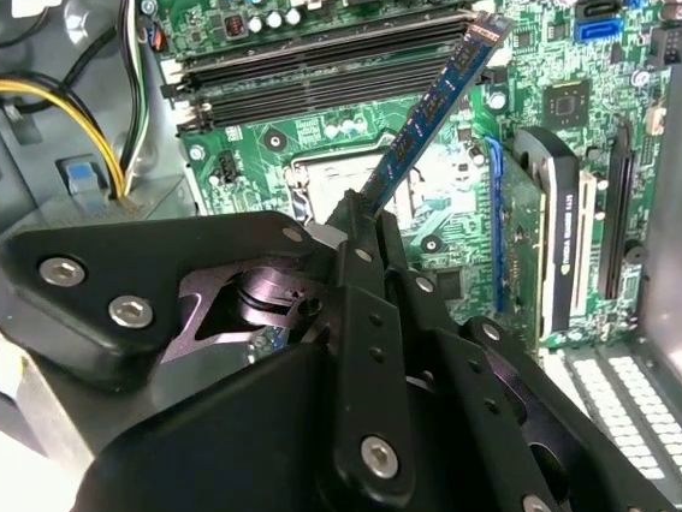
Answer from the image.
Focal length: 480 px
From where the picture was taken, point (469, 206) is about 10.5 inches away.
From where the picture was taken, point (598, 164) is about 9.8 inches away.
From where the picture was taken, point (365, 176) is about 10.0 inches away.
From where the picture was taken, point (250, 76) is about 9.0 inches away.
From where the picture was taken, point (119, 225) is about 3.5 inches away.
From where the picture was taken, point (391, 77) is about 9.1 inches away.
